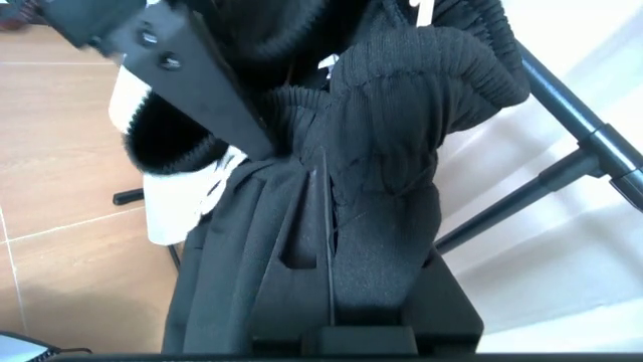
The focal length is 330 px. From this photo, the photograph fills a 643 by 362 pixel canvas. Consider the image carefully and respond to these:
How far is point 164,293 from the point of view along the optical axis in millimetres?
1143

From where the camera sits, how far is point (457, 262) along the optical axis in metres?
0.863

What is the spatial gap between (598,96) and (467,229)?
0.369 m

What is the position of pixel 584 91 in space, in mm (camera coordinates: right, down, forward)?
(503, -173, 612)

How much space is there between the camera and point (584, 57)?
24.06 inches

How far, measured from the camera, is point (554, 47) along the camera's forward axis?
0.636 meters

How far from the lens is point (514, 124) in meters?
0.694

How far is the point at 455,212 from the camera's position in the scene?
77.5 cm

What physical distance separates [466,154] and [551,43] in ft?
0.883

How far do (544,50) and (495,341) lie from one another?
26.56 inches

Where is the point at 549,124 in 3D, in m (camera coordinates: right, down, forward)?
(0.461, -0.116, 0.648)

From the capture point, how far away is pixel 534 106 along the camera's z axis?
66.4cm

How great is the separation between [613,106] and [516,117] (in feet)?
0.507

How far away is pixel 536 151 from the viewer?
66.7cm

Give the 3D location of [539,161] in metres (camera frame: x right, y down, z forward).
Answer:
(0.448, -0.041, 0.660)

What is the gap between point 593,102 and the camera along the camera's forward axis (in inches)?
23.73

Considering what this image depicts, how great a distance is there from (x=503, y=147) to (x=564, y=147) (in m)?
0.111
